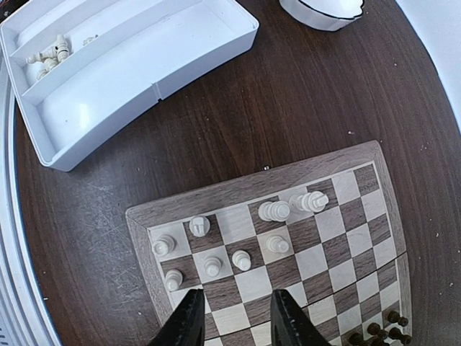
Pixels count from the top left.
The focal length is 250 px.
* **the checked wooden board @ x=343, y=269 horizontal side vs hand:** Right
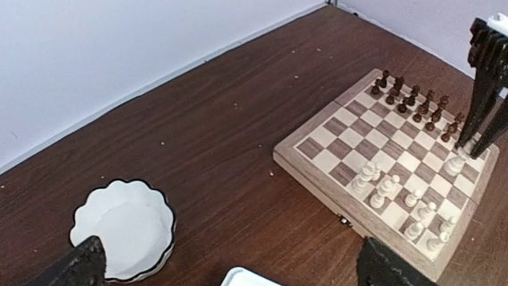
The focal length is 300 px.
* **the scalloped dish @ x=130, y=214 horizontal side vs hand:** Left
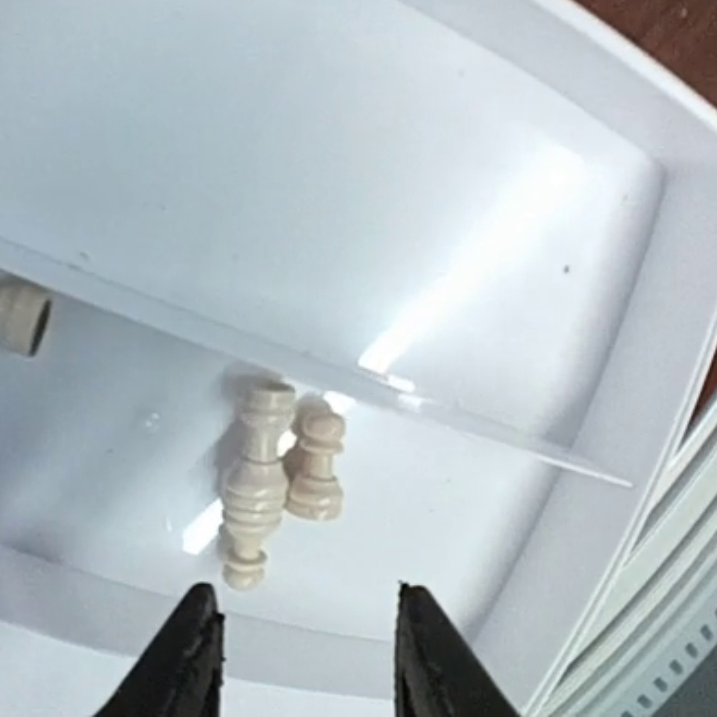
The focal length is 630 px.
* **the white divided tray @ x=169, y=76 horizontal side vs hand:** Left
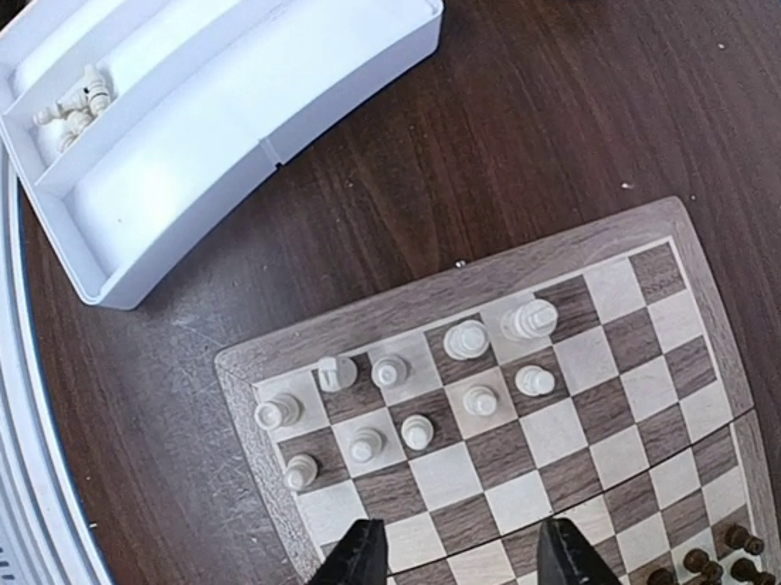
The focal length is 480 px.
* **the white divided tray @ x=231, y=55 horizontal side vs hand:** Left
